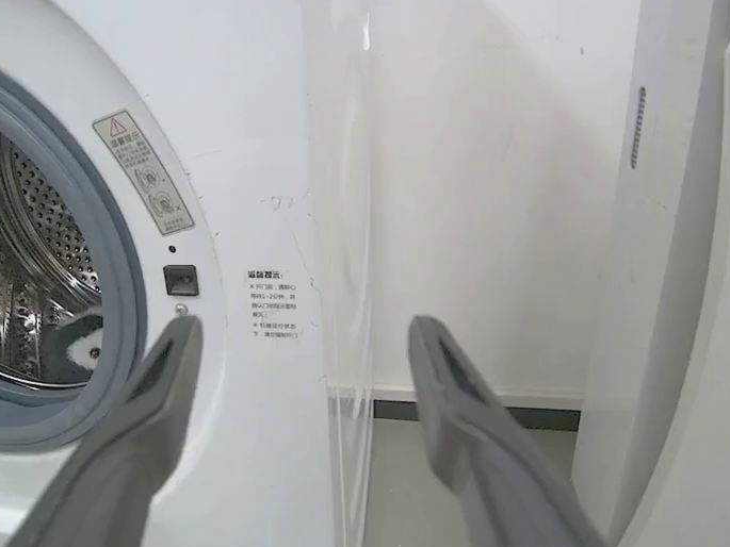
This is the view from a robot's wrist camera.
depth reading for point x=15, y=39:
29.9 centimeters
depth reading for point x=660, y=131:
52.1 centimeters
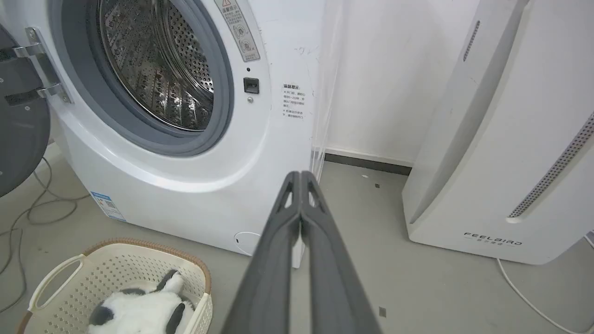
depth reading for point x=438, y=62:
68.6 centimeters
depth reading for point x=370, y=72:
75.7 centimeters
